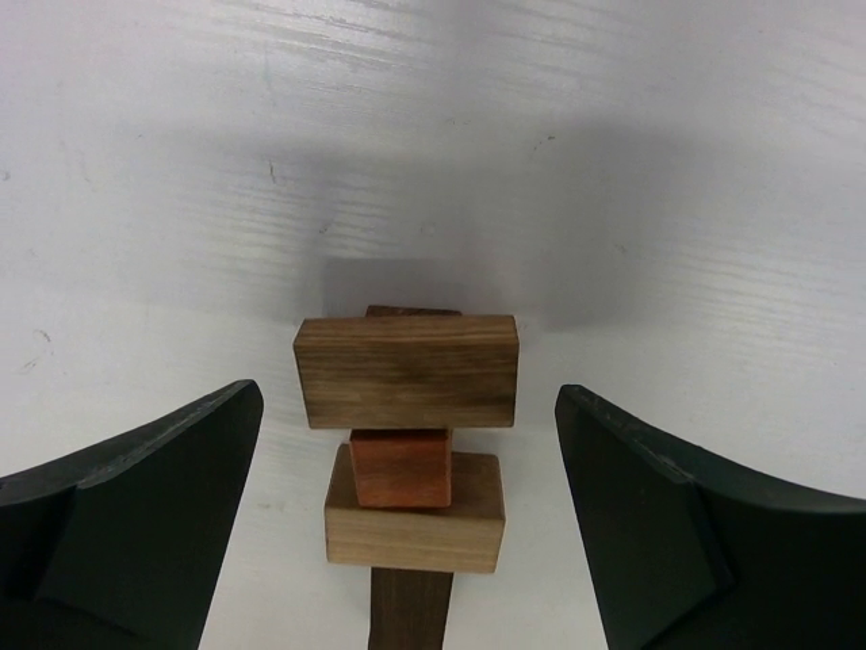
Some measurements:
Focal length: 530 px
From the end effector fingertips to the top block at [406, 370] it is 0.5 inches.
